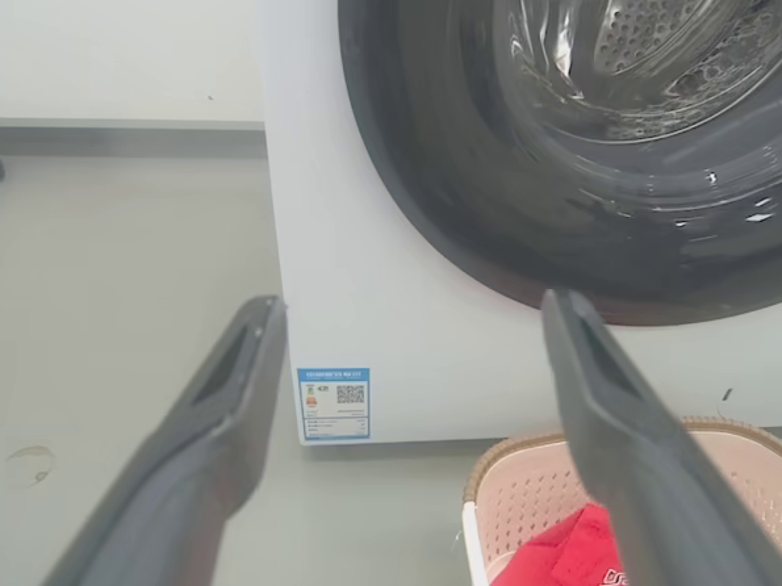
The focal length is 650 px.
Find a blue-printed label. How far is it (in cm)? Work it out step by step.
Location: (335, 392)
Edge pixels: (300, 405), (369, 405)
Size in the image = 369 - 300 = 69 px
Real size: about 6.7 cm
Depth = focal length * real size / size in the image = 650 * 6.7 / 69 = 63.1 cm
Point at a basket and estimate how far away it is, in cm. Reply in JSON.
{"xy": [527, 494], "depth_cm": 57.0}
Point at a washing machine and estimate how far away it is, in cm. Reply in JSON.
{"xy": [680, 1], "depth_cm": 43.8}
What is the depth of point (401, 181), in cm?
44.4
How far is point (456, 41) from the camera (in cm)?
40.4
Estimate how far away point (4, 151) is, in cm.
118.3
